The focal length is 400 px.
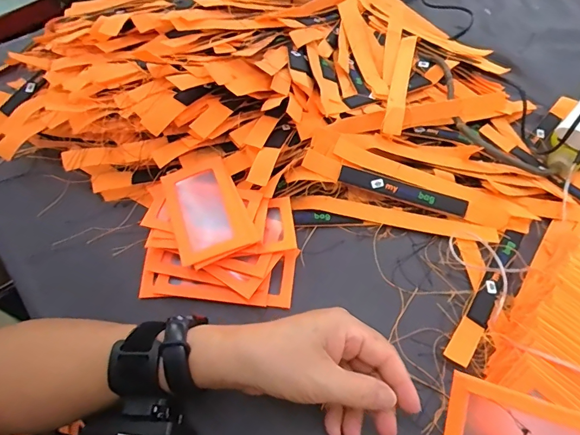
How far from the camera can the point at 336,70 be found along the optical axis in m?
0.508

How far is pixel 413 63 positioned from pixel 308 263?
311 millimetres

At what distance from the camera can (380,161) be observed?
430 mm

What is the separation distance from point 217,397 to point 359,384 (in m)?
0.113

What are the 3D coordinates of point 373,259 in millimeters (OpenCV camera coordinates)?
(83, 42, 401)

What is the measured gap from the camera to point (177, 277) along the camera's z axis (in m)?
0.376

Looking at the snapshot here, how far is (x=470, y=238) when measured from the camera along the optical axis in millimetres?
408

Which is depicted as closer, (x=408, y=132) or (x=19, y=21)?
(x=408, y=132)

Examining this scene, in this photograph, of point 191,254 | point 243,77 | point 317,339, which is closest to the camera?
point 317,339

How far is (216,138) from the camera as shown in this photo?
1.333 ft

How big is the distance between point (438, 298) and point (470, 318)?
3.2 centimetres

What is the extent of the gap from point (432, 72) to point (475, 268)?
0.269 meters

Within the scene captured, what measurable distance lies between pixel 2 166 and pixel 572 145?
624mm

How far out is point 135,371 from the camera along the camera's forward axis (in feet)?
0.884

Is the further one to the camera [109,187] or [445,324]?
[109,187]

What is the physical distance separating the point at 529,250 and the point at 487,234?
0.044 meters

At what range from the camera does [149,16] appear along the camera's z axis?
1.460 ft

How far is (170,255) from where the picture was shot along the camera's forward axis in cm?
38.7

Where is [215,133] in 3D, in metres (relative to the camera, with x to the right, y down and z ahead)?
(-0.073, -0.083, 0.397)

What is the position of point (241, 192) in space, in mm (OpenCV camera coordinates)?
(-48, -25, 394)

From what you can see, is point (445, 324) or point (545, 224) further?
point (545, 224)

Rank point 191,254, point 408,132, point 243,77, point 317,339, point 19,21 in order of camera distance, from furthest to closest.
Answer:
point 19,21
point 408,132
point 243,77
point 191,254
point 317,339

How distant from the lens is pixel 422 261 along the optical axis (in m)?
0.400
